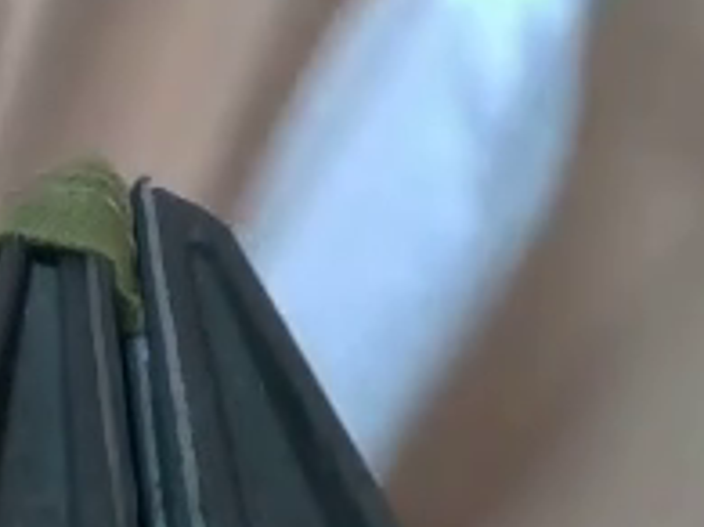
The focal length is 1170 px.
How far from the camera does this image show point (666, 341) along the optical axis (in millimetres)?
881

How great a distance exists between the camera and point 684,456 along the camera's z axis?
904 mm

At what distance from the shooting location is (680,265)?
863 mm

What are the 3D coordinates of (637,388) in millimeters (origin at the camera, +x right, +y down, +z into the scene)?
(190, 88, 896)

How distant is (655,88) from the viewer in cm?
83.0

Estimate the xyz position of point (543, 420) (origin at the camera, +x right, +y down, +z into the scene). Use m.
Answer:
(0.132, 0.116, 0.922)

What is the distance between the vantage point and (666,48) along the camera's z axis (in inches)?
32.29

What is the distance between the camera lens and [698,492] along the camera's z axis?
0.908 m

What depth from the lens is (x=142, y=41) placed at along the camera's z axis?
90.9cm

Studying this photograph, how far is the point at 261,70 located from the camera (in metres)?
0.899

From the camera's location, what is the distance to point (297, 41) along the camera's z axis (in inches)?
34.91
